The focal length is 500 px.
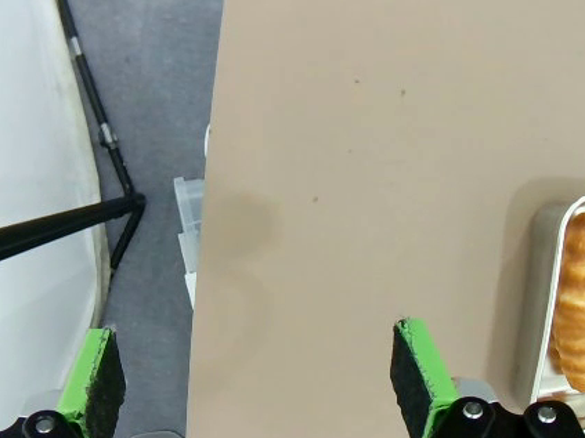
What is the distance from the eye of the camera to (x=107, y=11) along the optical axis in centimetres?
111.5

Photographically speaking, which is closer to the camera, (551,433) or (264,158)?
(551,433)

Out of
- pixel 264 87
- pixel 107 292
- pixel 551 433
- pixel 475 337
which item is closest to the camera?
pixel 551 433

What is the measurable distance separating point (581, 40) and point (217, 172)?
0.298 metres

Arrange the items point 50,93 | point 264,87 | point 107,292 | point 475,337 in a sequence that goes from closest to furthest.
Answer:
point 264,87
point 475,337
point 50,93
point 107,292

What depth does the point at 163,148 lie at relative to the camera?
3.833ft

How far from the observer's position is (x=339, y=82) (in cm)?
32.8

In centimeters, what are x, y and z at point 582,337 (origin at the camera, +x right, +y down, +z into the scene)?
(21.6, 9.0, 32.4)

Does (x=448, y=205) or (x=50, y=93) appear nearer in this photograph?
(x=448, y=205)

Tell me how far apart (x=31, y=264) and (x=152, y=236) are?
0.376 metres

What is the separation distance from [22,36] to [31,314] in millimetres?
609

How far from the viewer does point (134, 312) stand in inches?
48.07

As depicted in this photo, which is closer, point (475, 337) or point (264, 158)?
point (264, 158)

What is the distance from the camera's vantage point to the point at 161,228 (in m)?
1.195

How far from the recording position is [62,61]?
3.615 feet

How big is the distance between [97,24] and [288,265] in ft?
3.440

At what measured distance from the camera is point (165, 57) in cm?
113.9

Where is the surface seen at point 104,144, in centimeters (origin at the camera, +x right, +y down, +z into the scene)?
(-44.9, -17.6, 113.2)

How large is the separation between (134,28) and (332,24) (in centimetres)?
96.2

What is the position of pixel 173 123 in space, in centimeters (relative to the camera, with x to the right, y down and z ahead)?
(-28.4, -22.7, 116.1)

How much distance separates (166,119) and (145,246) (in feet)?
1.033

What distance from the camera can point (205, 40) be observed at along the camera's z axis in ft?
3.730

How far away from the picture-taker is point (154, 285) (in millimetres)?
1213
